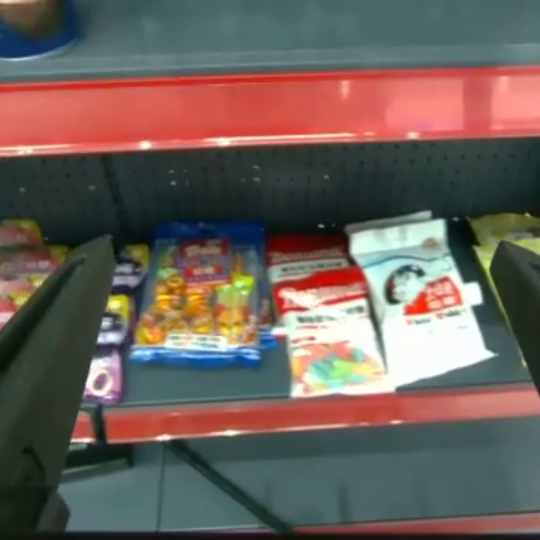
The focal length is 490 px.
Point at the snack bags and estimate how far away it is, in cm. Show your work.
Position in the image: (300, 324)
Opposite edges: (321, 271), (342, 394)
Size in pixels = √((342 - 321)² + (394 - 271)²) = 125 px
True size ≈ 16.5 cm
Distance = focal length · true size / size in pixels = 490 · 16.5 / 125 = 64.7 cm
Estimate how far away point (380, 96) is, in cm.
29.1
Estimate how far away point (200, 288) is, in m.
0.662
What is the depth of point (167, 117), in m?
0.290
